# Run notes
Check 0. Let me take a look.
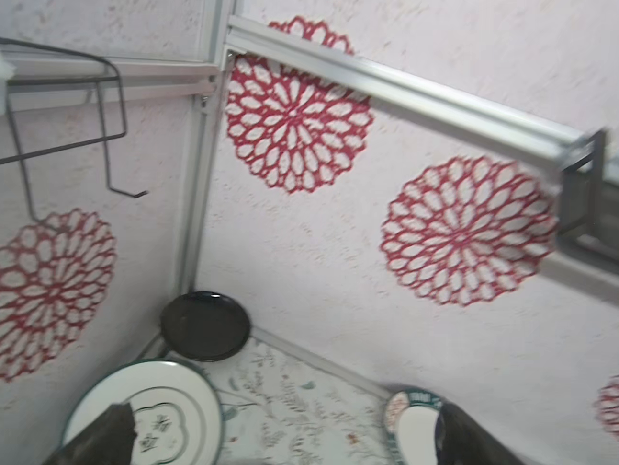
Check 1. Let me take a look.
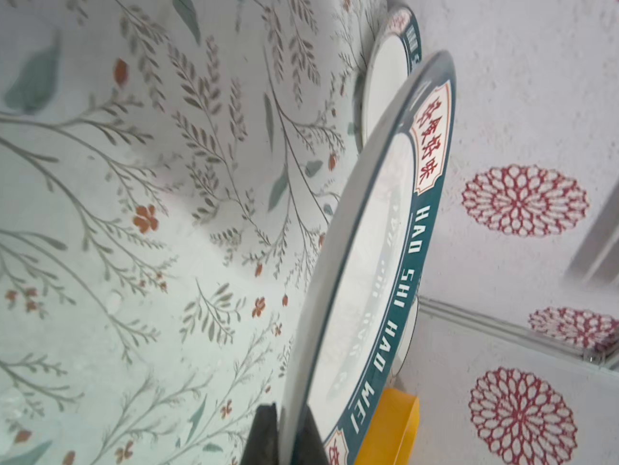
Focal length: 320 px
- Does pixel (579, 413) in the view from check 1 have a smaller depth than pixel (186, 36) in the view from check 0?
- Nope.
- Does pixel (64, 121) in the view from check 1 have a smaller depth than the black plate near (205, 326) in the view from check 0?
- Yep.
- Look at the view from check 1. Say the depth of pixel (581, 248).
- Approx. 23.0 inches.
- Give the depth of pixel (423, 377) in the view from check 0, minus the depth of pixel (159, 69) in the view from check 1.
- 16.1 inches.
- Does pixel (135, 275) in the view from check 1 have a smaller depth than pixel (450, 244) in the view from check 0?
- Yep.
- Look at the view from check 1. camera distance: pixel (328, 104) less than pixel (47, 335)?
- Nope.
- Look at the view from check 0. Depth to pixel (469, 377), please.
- Approx. 21.4 inches.
